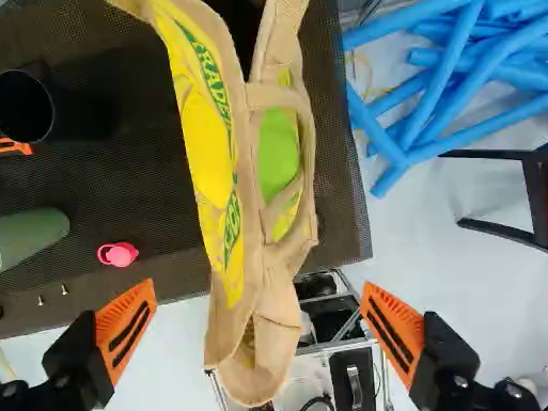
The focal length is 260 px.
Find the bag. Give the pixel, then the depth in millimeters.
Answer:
[270,287], 259 millimeters

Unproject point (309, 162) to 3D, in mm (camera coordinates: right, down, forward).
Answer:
(57, -70, 444)

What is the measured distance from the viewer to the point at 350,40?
0.93m

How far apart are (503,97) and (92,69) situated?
1478mm

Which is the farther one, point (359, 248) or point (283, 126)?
point (359, 248)

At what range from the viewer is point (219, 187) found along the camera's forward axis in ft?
1.24

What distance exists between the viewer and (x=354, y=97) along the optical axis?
1.00m

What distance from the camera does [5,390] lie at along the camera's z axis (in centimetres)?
8.5

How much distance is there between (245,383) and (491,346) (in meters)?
1.79

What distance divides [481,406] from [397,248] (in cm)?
128.3

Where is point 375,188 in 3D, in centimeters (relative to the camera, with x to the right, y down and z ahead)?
(43.9, -7.1, 116.7)

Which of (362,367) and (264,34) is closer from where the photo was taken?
(264,34)

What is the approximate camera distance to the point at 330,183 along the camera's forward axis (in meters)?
0.52

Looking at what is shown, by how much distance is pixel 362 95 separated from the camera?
43.22 inches

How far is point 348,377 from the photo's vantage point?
2.517 feet

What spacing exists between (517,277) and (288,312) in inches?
64.63

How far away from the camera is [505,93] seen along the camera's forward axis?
1163 millimetres

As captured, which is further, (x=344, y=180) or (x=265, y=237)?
(x=344, y=180)
